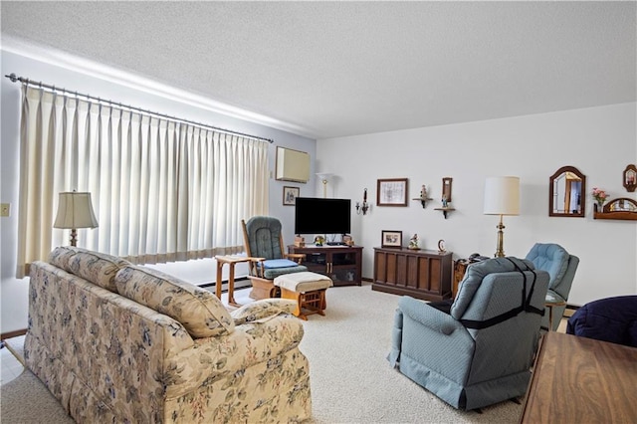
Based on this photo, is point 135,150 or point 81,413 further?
point 135,150

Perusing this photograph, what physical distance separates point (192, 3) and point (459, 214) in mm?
4290

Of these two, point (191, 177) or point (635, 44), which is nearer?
point (635, 44)

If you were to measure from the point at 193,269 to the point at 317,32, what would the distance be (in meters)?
3.43

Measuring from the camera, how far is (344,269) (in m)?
5.58

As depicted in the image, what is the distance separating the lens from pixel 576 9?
2150mm

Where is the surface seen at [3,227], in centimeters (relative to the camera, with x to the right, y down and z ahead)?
(-279, 14, 308)

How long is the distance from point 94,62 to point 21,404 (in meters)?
2.79

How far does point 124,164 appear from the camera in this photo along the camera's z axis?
3.83 metres

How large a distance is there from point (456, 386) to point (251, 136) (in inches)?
168

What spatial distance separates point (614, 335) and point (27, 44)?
4342 millimetres

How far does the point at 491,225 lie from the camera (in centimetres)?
481

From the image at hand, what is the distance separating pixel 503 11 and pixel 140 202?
3.82 m

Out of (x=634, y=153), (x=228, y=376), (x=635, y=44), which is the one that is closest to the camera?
(x=228, y=376)

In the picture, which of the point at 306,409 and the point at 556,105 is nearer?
the point at 306,409

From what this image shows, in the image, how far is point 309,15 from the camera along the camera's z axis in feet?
7.50

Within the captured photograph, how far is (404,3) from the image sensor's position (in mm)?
2129

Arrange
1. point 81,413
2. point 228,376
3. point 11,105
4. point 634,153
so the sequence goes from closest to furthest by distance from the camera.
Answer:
point 228,376, point 81,413, point 11,105, point 634,153

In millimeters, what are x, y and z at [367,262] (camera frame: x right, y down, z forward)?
(857, 875, 6035)

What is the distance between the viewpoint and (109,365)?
1646 millimetres

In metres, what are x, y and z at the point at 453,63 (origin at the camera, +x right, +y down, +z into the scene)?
(1.16, -1.28, 2.98)

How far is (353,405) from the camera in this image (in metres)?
2.22

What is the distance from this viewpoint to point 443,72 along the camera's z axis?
319cm
